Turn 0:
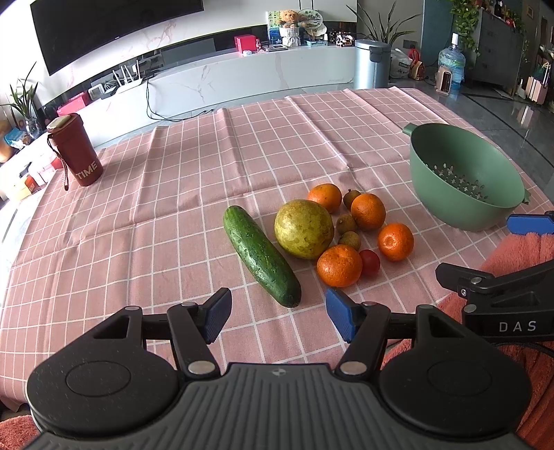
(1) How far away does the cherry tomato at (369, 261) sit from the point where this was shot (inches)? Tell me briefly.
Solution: 10.7 in from the camera.
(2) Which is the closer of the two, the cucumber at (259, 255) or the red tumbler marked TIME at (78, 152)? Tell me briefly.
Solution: The cucumber is nearer the lens.
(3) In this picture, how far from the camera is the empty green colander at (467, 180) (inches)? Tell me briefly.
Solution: 14.4 in or so.
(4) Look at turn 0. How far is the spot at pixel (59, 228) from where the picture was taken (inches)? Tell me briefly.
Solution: 15.2 in from the camera.
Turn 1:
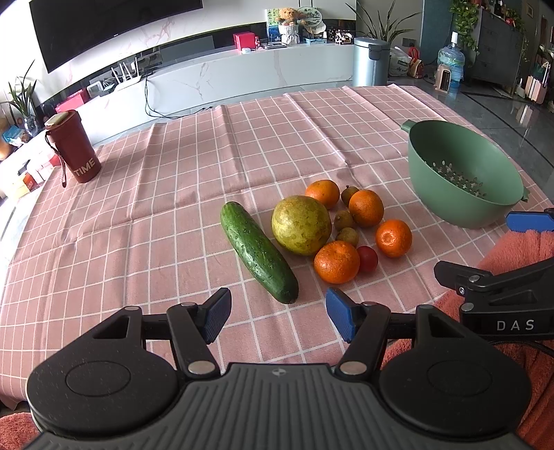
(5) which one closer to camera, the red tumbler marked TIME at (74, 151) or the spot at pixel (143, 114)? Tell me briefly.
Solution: The red tumbler marked TIME at (74, 151) is the nearer one.
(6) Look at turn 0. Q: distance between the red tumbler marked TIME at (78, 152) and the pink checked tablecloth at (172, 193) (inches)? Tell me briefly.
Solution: That's roughly 10.6 in.
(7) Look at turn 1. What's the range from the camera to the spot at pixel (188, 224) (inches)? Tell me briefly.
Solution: Its depth is about 13.7 in.
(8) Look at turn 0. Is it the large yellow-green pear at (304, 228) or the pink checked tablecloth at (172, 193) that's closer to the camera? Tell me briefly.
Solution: The large yellow-green pear, by the look of it.
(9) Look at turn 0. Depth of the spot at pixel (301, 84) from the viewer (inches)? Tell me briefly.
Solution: Its depth is about 65.7 in.
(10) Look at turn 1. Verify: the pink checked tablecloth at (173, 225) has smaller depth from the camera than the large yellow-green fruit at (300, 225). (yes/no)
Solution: No.
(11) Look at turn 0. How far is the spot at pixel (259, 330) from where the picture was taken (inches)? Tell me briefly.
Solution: 10.0 in.
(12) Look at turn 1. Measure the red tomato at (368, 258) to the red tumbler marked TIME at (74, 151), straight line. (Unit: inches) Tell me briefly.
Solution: 22.8 in or so.
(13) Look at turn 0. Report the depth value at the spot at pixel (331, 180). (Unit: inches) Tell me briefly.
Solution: I'd estimate 15.0 in.
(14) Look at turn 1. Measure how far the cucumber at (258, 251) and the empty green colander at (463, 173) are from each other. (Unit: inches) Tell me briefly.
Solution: Estimated: 15.3 in.
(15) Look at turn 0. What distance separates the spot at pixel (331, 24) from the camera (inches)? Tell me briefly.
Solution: Close to 59.7 in.
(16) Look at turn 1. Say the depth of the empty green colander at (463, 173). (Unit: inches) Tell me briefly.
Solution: 14.5 in, roughly.
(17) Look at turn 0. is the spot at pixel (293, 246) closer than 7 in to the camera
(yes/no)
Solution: No.
